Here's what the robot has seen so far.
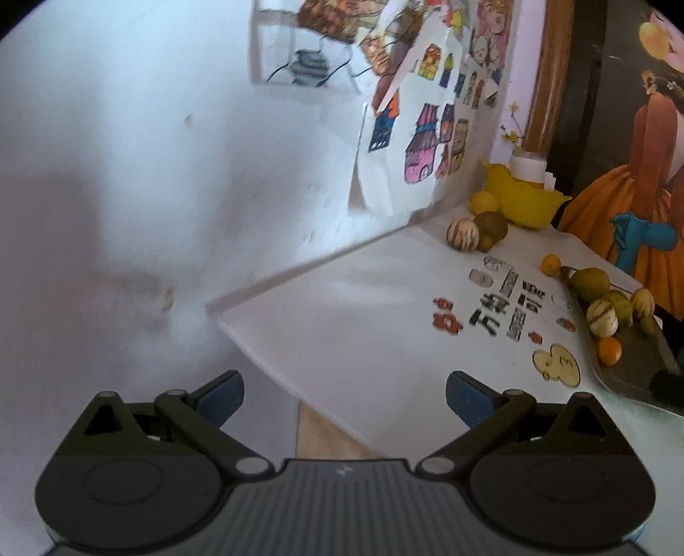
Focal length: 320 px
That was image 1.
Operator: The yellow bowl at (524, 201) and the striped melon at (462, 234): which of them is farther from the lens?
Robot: The yellow bowl.
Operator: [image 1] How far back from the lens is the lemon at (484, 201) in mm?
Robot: 575 millimetres.
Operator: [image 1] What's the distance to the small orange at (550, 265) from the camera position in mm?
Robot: 420 millimetres.
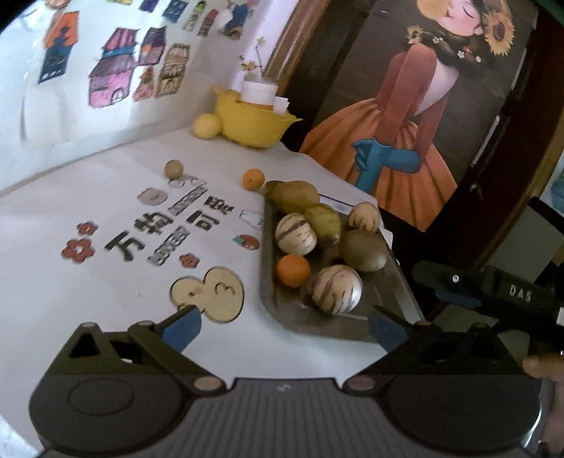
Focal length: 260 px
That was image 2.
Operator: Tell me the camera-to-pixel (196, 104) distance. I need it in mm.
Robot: 505 millimetres.
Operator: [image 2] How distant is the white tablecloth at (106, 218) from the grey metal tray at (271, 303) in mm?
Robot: 186 millimetres.
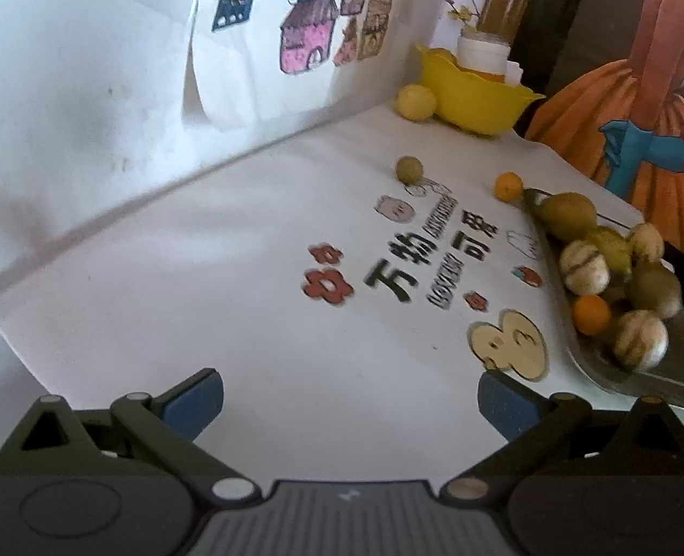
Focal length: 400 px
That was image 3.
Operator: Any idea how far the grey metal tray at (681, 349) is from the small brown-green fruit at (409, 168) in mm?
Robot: 338 millimetres.
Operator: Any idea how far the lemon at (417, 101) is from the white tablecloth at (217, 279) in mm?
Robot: 436 millimetres.
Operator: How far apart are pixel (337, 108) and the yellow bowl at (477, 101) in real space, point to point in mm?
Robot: 227 millimetres.
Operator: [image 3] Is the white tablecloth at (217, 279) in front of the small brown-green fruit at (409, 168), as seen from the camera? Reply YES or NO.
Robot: YES.
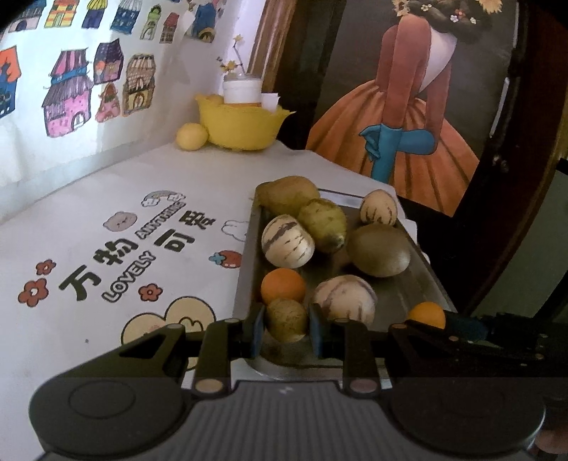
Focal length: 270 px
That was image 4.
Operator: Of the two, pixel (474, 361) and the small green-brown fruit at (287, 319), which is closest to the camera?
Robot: Pixel (474, 361).
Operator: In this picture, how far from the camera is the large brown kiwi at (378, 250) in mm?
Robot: 242 millimetres.
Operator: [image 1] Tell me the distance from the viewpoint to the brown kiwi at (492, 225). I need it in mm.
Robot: 465 millimetres.
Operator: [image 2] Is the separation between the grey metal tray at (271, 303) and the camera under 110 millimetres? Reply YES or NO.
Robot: NO.
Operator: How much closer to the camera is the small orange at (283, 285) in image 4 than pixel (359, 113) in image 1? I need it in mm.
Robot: 77 millimetres.
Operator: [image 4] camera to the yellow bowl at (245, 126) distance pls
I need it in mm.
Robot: 467 millimetres.
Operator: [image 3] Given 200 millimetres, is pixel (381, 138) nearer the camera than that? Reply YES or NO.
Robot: NO.
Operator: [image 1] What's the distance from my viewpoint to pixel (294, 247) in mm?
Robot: 295 millimetres.
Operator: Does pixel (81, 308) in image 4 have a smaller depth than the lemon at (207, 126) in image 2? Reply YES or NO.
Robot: YES.
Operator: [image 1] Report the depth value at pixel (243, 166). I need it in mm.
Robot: 206 millimetres.
